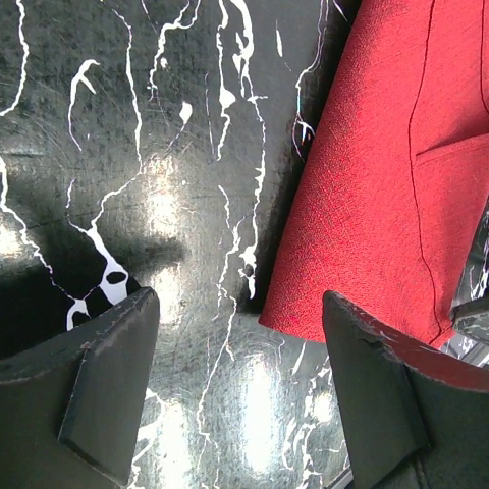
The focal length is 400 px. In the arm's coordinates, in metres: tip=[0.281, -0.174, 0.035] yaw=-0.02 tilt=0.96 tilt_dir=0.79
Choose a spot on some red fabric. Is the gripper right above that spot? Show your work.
Red fabric: pixel (415, 132)
Where the gripper would land: (197, 282)
Error right in the image ≈ 0.169 m
Error up in the image ≈ 0.068 m
Image right, in the arm's axes = (cos(yaw), sin(yaw)) = (cos(-0.02), sin(-0.02)) = (1.000, -0.020)
Image up, in the arm's axes = (-sin(yaw), cos(yaw)) = (0.020, 1.000)
Move = error right × image right + error up × image up = 0.169 × (1.000, -0.020) + 0.068 × (0.020, 1.000) = (0.170, 0.065) m
New position = tip + move = (0.281, -0.174) + (0.170, 0.065) = (0.451, -0.109) m
Length of the move = √(0.170² + 0.065²) = 0.182 m
Lined up (within 0.02 m)? 0.182 ≥ 0.02, so no
